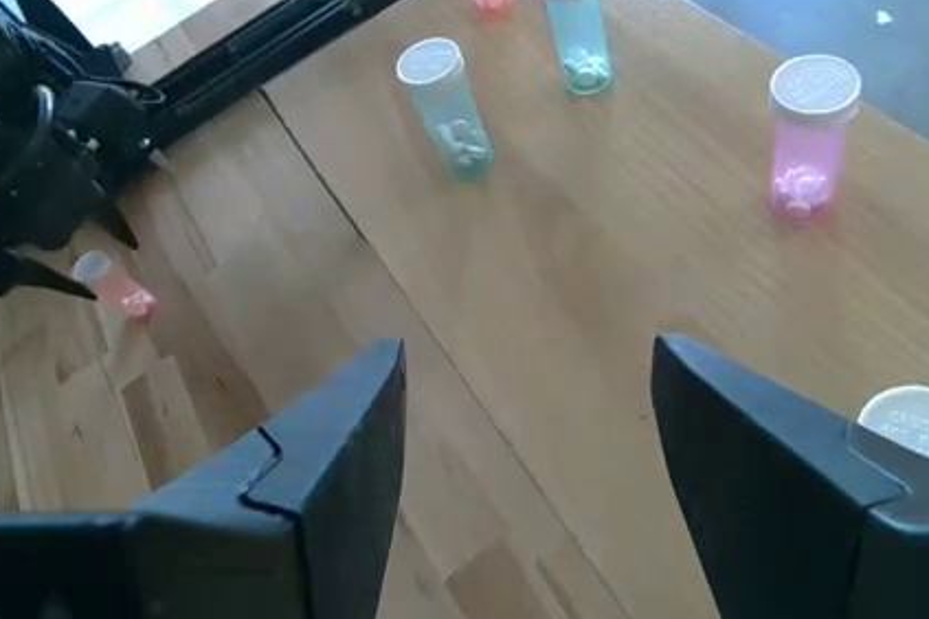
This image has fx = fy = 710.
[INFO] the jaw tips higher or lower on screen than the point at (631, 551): Higher.
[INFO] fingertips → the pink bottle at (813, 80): 16.6cm.
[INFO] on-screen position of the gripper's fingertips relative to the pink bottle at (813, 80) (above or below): Below.
